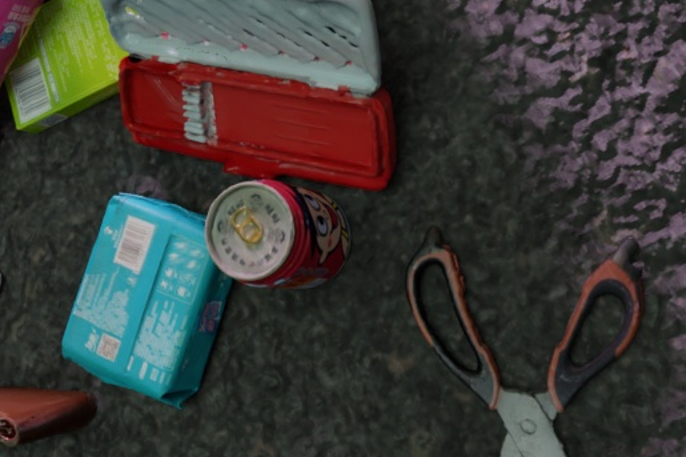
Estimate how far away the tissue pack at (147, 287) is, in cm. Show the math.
Opposite edges: (181, 206), (121, 387)
Actual size ≈ 12.9 cm
Size in the image = √((181 − 121)² + (387 − 206)²) = 191 px
Focal length ≈ 1220 px
Distance from the camera = focal length × actual size ÷ size in the image = 1220 × 12.9 ÷ 191 = 82.4 cm
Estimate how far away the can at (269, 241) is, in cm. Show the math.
Opposite edges: (204, 233), (350, 233)
Actual size ≈ 9.2 cm
Size in the image = 350 − 204 = 146 px
Distance from the camera = focal length × actual size ÷ size in the image = 1220 × 9.2 ÷ 146 = 76.9 cm
